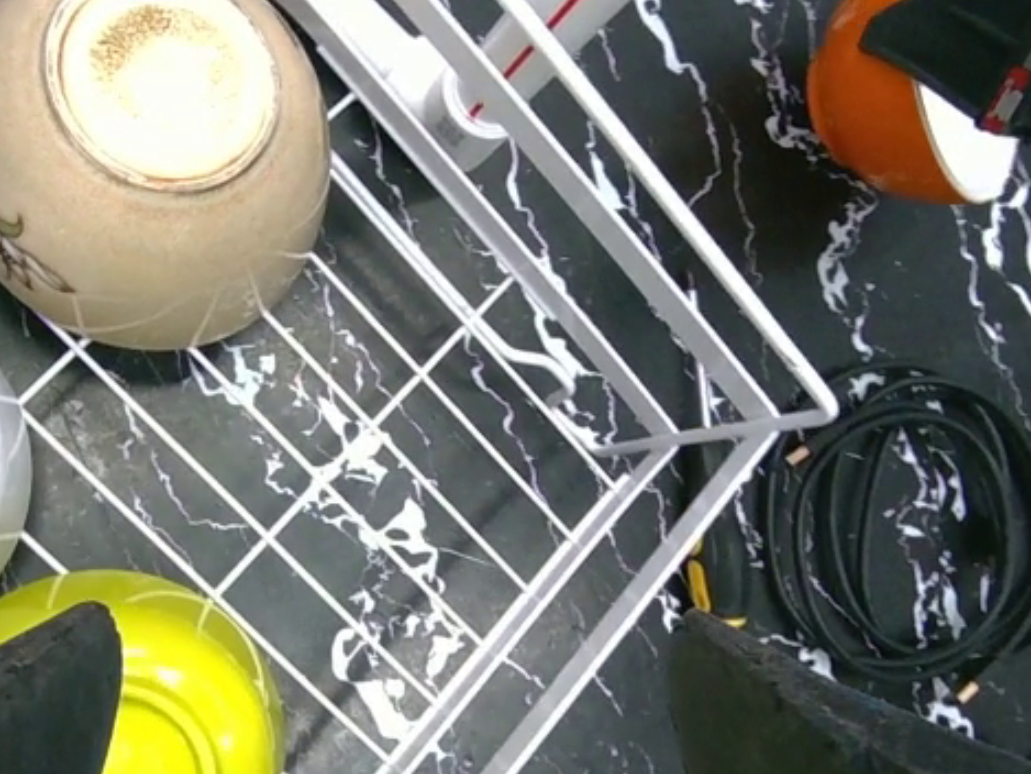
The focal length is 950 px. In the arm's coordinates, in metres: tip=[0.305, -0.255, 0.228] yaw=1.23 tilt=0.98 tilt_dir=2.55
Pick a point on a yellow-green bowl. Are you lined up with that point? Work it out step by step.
Yellow-green bowl: pixel (192, 761)
Going straight down, the gripper lands at: (203, 594)
Offset right in the image ≈ -0.016 m
Offset up in the image ≈ -0.043 m
Image right, in the arm's axes = (cos(yaw), sin(yaw)) = (cos(1.23), sin(1.23)) = (0.334, 0.942)
Image up, in the arm's axes = (-sin(yaw), cos(yaw)) = (-0.942, 0.334)
Move = offset right * image right + offset up * image up = -0.016 * (0.334, 0.942) + (-0.043) * (-0.942, 0.334) = (0.035, -0.029) m
Target = tip + move = (0.305, -0.255) + (0.035, -0.029) = (0.340, -0.284) m
Length of the move = sqrt(0.035^2 + (-0.029)^2) = 0.045 m
Lined up (within 0.02 m)? 0.045 >= 0.02, so no
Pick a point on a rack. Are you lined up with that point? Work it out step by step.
Rack: pixel (398, 680)
Going straight down, the gripper lands at: (203, 594)
Offset right in the image ≈ 0.076 m
Offset up in the image ≈ -0.035 m
Image right, in the arm's axes = (cos(yaw), sin(yaw)) = (cos(1.23), sin(1.23)) = (0.334, 0.942)
Image up, in the arm's axes = (-sin(yaw), cos(yaw)) = (-0.942, 0.334)
Move = offset right * image right + offset up * image up = 0.076 * (0.334, 0.942) + (-0.035) * (-0.942, 0.334) = (0.058, 0.060) m
Target = tip + move = (0.305, -0.255) + (0.058, 0.060) = (0.363, -0.195) m
Length of the move = sqrt(0.058^2 + 0.060^2) = 0.083 m
Lined up (within 0.02 m)? 0.083 >= 0.02, so no
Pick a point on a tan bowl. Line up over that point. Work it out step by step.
Tan bowl: pixel (132, 113)
Going straight down, the gripper lands at: (203, 594)
Offset right in the image ≈ -0.034 m
Offset up in the image ≈ 0.124 m
Image right, in the arm's axes = (cos(yaw), sin(yaw)) = (cos(1.23), sin(1.23)) = (0.334, 0.942)
Image up, in the arm's axes = (-sin(yaw), cos(yaw)) = (-0.942, 0.334)
Move = offset right * image right + offset up * image up = -0.034 * (0.334, 0.942) + 0.124 * (-0.942, 0.334) = (-0.128, 0.009) m
Target = tip + move = (0.305, -0.255) + (-0.128, 0.009) = (0.177, -0.246) m
Length of the move = sqrt((-0.128)^2 + 0.009^2) = 0.128 m
Already lined up (within 0.02 m)? 0.128 >= 0.02, so no
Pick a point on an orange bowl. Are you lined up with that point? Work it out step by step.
Orange bowl: pixel (904, 139)
Going straight down, the gripper lands at: (203, 594)
Offset right in the image ≈ 0.268 m
Offset up in the image ≈ 0.181 m
Image right, in the arm's axes = (cos(yaw), sin(yaw)) = (cos(1.23), sin(1.23)) = (0.334, 0.942)
Image up, in the arm's axes = (-sin(yaw), cos(yaw)) = (-0.942, 0.334)
Move = offset right * image right + offset up * image up = 0.268 * (0.334, 0.942) + 0.181 * (-0.942, 0.334) = (-0.081, 0.313) m
Target = tip + move = (0.305, -0.255) + (-0.081, 0.313) = (0.224, 0.058) m
Length of the move = sqrt((-0.081)^2 + 0.313^2) = 0.323 m
Lined up (within 0.02 m)? 0.323 >= 0.02, so no
